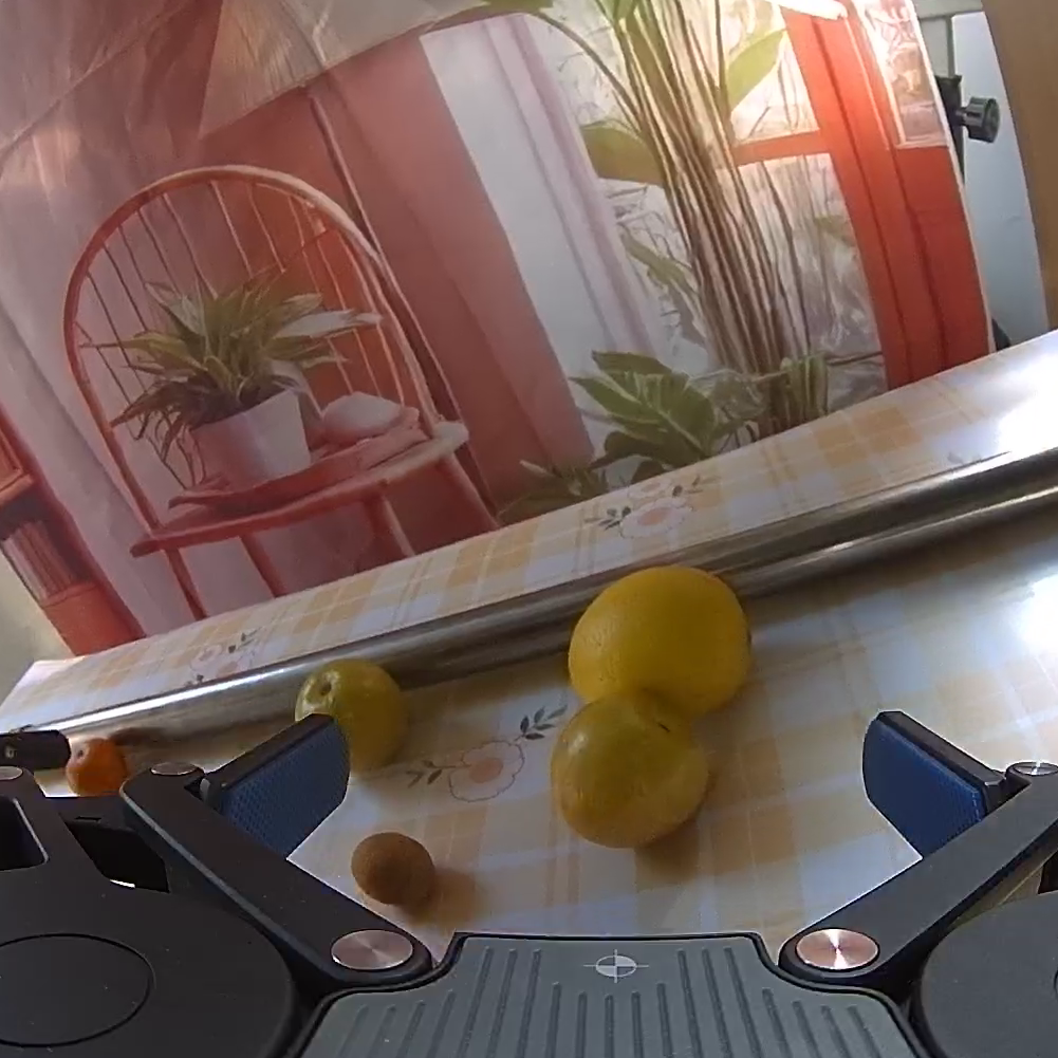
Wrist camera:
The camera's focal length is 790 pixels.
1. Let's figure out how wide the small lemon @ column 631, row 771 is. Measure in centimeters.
4.7 cm
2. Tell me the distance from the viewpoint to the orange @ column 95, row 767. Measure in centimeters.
34.4 cm
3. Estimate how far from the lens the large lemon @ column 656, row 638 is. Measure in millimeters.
246 mm
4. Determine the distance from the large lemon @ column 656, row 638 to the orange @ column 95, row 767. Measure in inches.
12.5 in
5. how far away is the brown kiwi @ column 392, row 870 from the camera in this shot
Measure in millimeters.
235 mm
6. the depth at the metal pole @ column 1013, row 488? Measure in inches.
11.0 in
